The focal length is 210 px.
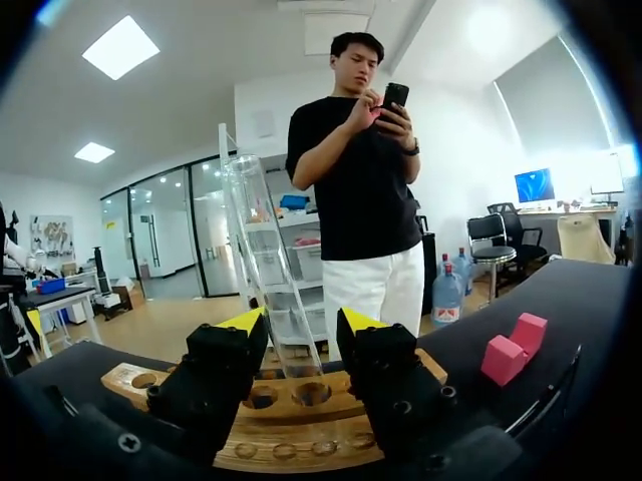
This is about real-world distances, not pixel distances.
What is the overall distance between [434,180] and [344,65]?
5.623ft

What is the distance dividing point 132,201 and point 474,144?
567.0cm

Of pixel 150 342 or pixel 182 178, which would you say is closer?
pixel 150 342

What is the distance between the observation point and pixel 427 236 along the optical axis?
59.62 inches

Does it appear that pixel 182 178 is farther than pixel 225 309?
Yes

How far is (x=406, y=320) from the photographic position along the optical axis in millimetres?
634

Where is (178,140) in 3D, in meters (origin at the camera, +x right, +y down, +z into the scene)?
(-2.033, -1.451, 2.644)

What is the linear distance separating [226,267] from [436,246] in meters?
2.985

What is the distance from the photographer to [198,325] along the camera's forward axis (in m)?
2.062

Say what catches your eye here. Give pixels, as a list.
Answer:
- tube (272,256)

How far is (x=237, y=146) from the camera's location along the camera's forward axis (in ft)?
5.873

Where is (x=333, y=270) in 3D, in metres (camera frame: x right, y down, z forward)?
(0.077, 0.110, 0.624)

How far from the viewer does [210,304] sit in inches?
108.89

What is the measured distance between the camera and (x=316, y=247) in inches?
50.05

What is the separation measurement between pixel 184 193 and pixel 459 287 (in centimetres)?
383.4

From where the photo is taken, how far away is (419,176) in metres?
1.829

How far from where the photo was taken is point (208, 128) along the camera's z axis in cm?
255.8

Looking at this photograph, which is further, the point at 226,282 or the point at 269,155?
the point at 226,282
